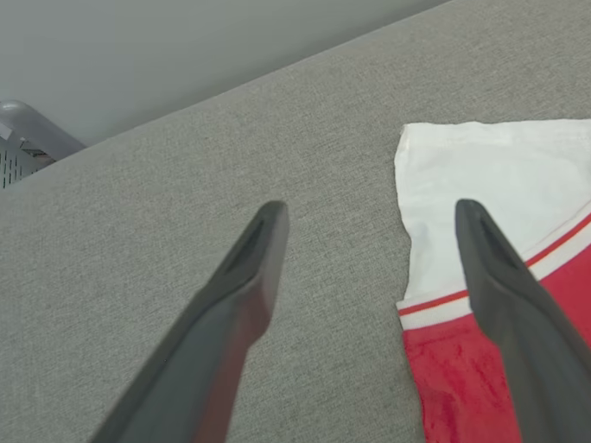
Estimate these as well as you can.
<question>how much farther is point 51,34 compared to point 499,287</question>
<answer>around 42.1 cm</answer>
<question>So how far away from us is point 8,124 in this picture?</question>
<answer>around 61.2 cm</answer>
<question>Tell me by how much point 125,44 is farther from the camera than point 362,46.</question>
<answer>around 18.4 cm</answer>
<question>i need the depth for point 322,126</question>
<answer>around 30.5 cm</answer>
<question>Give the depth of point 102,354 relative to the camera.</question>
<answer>around 27.9 cm</answer>
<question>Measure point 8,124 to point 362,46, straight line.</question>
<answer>around 52.1 cm</answer>
